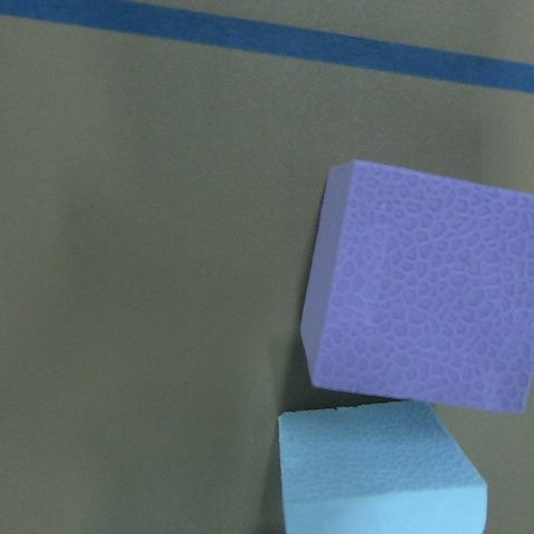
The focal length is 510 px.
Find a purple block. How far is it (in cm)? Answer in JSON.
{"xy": [438, 302], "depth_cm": 13.5}
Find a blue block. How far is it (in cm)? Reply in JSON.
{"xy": [372, 480], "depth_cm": 15.1}
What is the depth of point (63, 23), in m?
0.169
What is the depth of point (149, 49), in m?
0.173
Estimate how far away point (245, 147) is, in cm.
18.1
